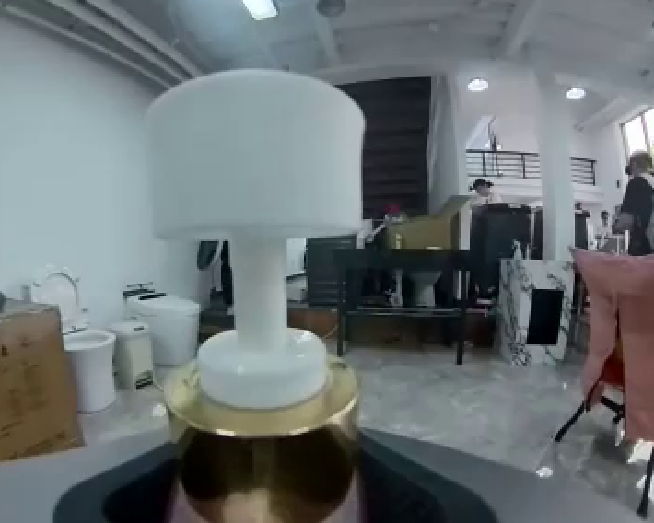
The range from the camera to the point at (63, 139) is 54.1 in.
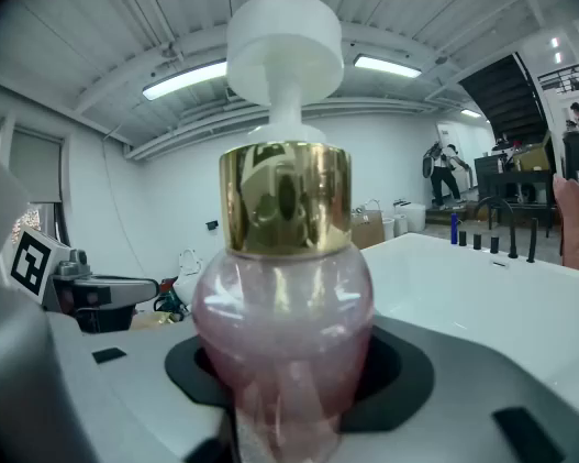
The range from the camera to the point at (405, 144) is 116.3 in.
